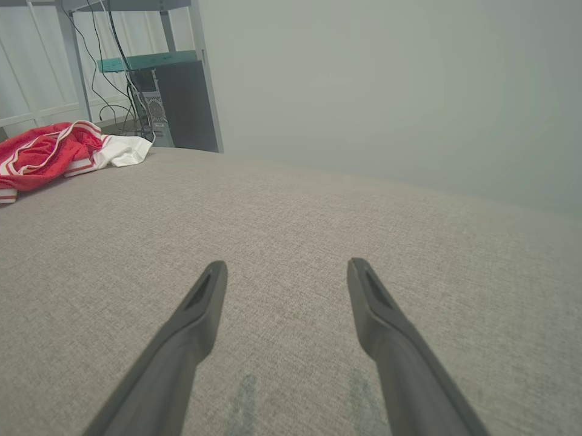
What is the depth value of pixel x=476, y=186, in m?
0.549

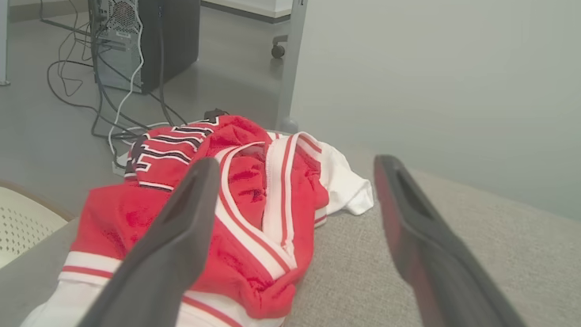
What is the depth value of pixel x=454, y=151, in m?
0.689

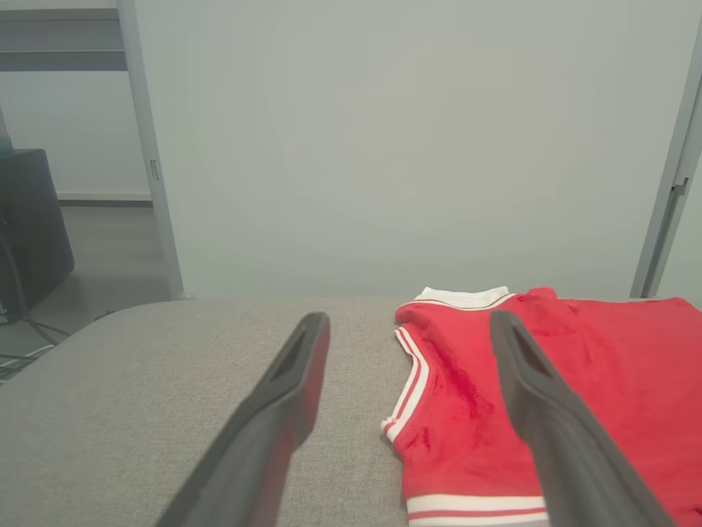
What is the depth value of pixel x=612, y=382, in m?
0.307

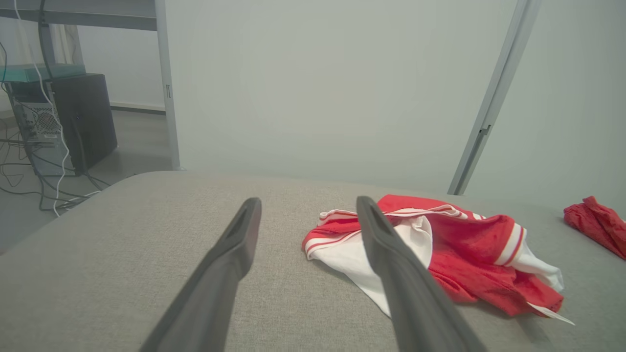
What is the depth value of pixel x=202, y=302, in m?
0.061

